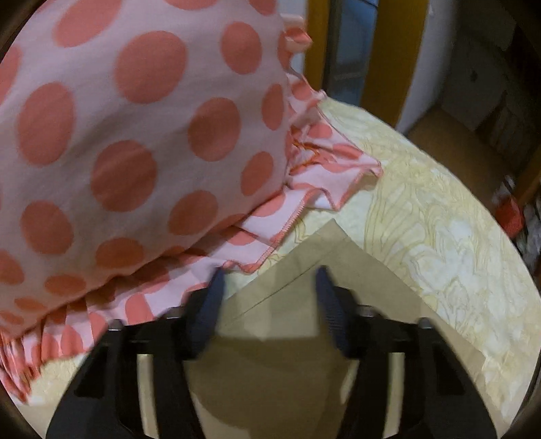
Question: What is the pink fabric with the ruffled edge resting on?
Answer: A pale patterned sheet

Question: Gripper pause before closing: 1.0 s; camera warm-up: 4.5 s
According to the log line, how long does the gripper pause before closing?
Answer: 1.0 s

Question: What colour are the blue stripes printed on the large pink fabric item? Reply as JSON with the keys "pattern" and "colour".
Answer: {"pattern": "dots, not stripes", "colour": "reddish-orange, not blue"}

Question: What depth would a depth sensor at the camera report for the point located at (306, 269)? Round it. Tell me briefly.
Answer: Looks like 13 centimeters.

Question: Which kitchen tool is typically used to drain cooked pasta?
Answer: A colander

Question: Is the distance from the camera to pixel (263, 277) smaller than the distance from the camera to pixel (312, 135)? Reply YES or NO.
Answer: YES

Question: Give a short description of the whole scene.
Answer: A pink item with reddish dots and a ruffled trim lies on a pale patterned sheet, with a plain olive-tan cloth in front of it. Dark, blurry gripper fingers reach in from the bottom edge. A yellowish-brown upright stands at the back, with a dark area to its right.

